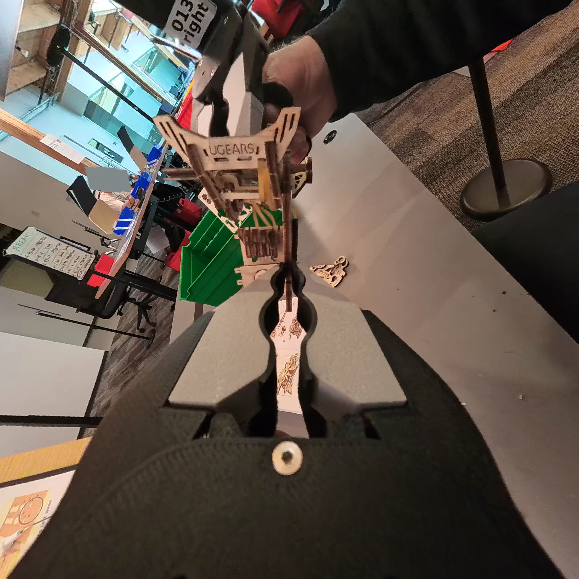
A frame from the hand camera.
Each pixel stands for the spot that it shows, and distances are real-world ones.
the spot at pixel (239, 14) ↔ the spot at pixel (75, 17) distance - 769.4 cm
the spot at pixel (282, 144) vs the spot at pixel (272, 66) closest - the spot at pixel (282, 144)
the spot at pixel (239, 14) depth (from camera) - 19.0 cm
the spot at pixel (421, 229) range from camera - 30.7 cm
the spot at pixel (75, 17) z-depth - 457.1 cm
